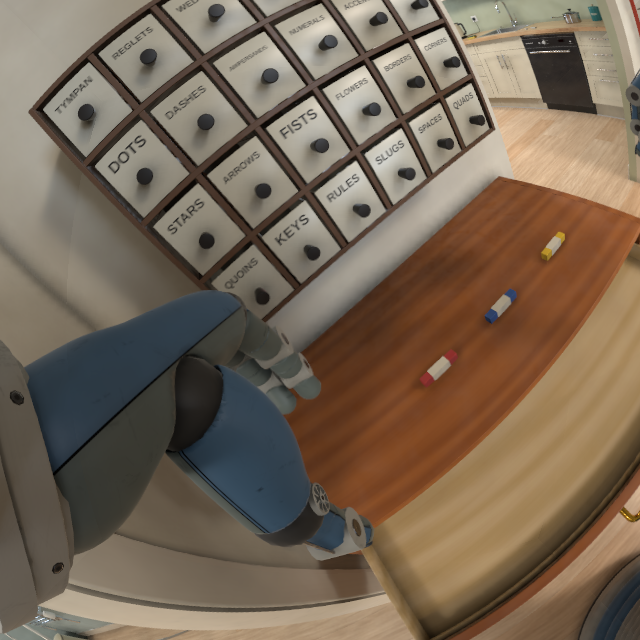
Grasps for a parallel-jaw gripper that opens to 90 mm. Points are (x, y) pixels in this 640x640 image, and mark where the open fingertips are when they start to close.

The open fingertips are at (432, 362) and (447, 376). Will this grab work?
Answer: Yes

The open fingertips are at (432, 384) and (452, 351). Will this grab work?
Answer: No

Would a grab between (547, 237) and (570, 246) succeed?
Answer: Yes

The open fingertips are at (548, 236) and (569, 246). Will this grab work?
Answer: Yes

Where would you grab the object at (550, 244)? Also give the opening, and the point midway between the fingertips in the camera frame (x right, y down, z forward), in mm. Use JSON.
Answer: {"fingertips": [[539, 243], [568, 252]], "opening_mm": 64, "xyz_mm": [428, -132, 474]}

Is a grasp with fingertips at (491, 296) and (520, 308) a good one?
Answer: Yes

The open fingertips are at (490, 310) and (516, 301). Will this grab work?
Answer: No

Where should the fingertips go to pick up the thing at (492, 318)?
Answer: [[489, 301], [513, 315]]

